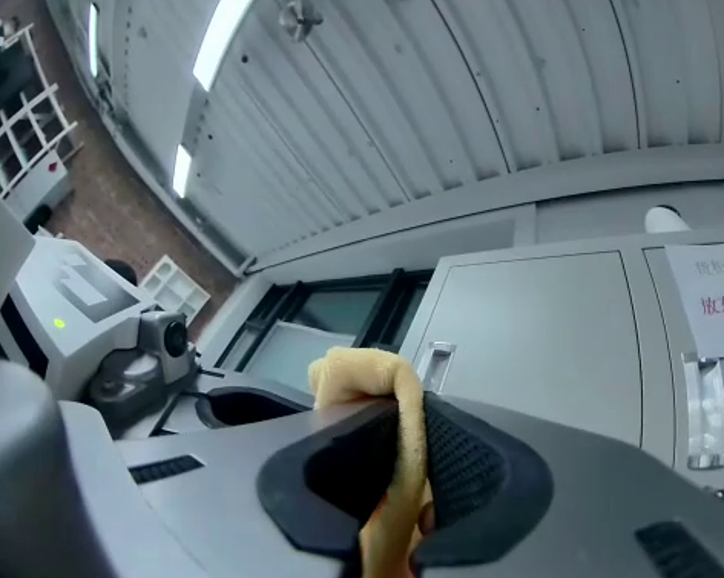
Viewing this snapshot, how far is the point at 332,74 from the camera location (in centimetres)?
111.2

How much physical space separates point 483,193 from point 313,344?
1791 mm

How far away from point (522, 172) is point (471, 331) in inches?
48.95

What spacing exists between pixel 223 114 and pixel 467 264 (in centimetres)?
265.4

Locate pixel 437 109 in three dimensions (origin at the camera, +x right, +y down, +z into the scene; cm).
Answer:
(37.1, -97.6, 101.3)

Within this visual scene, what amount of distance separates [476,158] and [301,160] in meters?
1.416

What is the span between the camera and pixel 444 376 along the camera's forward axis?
0.263 m

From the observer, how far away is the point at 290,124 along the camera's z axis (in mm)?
1575

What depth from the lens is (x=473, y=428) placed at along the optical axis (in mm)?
63

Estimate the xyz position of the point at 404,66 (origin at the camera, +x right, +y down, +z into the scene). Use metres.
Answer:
(0.163, -1.157, 0.909)

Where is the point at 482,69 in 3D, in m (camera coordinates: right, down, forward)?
(0.514, -1.044, 0.736)

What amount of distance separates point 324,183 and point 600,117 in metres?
1.965

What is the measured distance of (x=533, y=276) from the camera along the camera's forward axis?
0.857 ft

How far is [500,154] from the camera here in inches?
39.91

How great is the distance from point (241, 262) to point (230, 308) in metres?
1.236

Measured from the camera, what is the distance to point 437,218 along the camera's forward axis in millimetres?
1355

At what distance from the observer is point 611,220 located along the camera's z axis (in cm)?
60.0

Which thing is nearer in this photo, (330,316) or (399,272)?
(399,272)

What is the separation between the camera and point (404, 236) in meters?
1.552

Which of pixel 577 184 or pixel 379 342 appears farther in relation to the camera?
pixel 379 342

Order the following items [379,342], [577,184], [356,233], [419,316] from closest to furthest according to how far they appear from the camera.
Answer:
1. [419,316]
2. [577,184]
3. [379,342]
4. [356,233]

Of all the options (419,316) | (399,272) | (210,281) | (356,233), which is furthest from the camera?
(210,281)

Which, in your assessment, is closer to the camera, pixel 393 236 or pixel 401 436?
pixel 401 436
